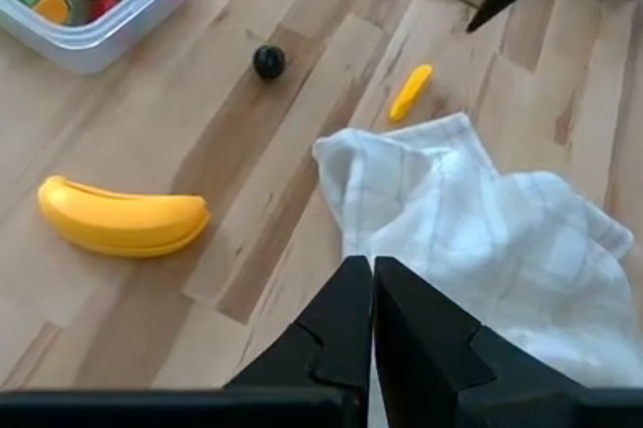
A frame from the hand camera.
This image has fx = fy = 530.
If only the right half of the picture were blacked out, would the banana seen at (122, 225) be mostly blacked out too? no
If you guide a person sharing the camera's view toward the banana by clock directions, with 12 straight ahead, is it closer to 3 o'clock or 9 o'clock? 9 o'clock
